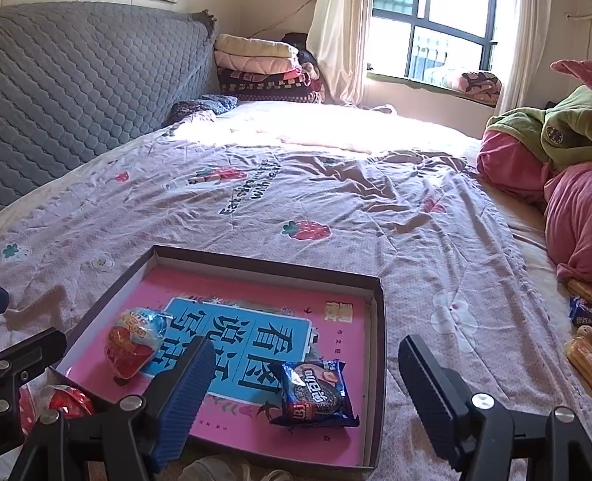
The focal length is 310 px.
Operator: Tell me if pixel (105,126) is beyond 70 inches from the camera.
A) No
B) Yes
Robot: A
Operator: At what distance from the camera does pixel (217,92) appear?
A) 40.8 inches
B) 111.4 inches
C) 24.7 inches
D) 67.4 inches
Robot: D
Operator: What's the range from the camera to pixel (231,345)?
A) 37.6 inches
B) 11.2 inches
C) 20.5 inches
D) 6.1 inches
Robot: B
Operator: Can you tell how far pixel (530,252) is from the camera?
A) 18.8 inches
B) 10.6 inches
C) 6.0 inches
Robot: A
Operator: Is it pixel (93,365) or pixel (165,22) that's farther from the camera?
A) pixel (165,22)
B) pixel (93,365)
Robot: A
